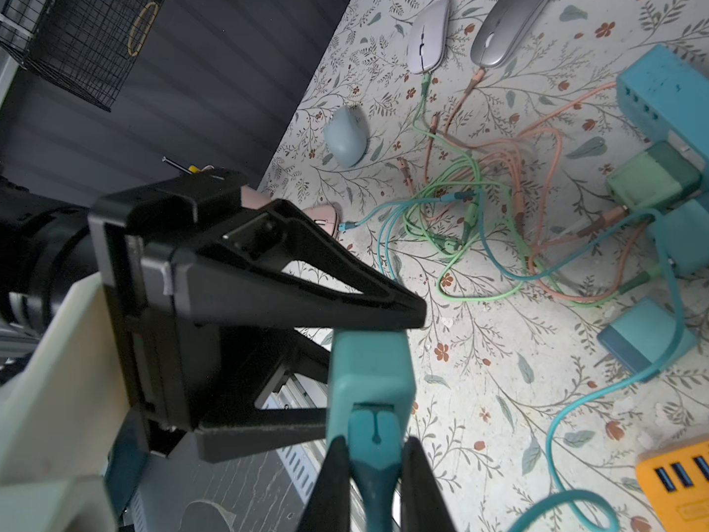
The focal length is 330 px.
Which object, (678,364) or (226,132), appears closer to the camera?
(678,364)

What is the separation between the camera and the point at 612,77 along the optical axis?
0.304 metres

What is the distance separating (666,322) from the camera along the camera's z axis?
21.3cm

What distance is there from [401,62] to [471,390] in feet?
1.502

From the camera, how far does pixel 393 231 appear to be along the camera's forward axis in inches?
17.22

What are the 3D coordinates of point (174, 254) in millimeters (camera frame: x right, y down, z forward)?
(-49, -3, 97)

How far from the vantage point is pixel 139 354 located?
0.355 ft

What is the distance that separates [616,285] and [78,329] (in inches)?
12.85

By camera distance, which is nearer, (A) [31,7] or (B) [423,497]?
(B) [423,497]

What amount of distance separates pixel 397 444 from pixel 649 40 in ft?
1.347

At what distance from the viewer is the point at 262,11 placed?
0.644 metres

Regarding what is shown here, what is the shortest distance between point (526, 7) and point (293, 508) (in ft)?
2.042

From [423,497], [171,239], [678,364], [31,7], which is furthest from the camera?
[31,7]

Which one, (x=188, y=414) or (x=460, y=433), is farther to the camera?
(x=460, y=433)

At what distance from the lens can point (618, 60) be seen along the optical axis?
303mm

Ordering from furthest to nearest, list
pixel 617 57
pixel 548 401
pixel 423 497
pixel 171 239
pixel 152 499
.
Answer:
pixel 152 499 > pixel 617 57 > pixel 548 401 > pixel 171 239 > pixel 423 497

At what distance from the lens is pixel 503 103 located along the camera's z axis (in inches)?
14.82

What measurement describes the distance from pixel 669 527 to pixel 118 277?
12.26 inches

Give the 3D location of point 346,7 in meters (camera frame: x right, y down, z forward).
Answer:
(-0.014, -0.518, 0.721)

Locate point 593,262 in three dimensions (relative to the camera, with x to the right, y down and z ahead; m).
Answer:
(0.211, -0.003, 0.275)

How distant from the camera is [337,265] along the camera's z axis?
0.427ft

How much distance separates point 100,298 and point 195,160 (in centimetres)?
66.3

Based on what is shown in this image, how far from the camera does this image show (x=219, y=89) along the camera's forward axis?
65.7cm
